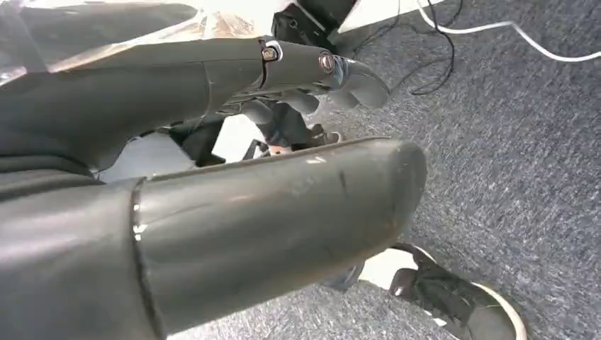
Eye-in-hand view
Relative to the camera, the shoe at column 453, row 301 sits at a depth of 49 cm.
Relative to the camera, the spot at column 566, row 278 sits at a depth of 46 cm.
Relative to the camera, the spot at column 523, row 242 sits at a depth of 52 cm.
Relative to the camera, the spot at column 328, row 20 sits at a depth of 128 cm.
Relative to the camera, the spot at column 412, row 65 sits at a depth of 89 cm.
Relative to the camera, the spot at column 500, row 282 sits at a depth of 52 cm.
